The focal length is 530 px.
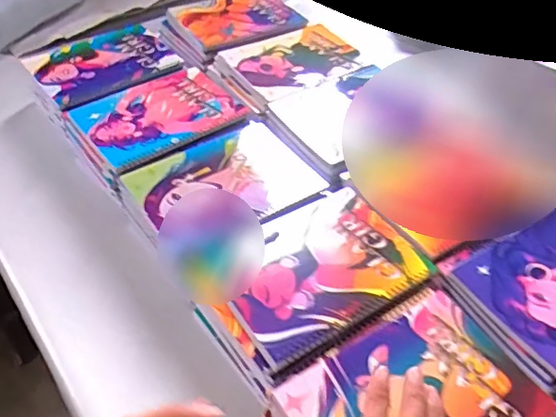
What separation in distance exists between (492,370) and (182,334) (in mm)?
330

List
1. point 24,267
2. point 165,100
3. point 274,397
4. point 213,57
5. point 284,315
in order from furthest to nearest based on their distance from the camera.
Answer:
point 213,57 → point 165,100 → point 24,267 → point 284,315 → point 274,397

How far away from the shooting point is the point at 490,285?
1.720 feet

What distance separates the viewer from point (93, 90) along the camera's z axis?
0.725 meters

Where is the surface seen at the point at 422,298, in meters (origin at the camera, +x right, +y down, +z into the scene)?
(0.140, 0.087, 0.510)

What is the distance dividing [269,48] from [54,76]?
31.6cm

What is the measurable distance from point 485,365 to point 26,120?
0.694m

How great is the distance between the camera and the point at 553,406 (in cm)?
43.6

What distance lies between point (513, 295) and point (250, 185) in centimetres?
30.5

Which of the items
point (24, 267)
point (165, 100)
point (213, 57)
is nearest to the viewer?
point (24, 267)

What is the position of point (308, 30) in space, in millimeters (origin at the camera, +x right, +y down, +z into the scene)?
(50, -289, 854)

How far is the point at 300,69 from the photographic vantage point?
31.01 inches

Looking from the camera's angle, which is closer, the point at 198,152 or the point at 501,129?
the point at 198,152

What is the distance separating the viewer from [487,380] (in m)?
0.452

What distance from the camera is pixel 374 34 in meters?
0.994

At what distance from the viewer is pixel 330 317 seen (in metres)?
0.493

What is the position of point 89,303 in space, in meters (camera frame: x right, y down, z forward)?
(-0.218, 0.110, 0.609)

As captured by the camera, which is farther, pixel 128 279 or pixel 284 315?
pixel 128 279

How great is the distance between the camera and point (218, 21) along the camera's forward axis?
34.10 inches

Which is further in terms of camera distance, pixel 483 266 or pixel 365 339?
pixel 483 266

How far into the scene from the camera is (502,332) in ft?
1.609

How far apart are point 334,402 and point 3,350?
1.183 m

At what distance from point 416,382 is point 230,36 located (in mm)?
644
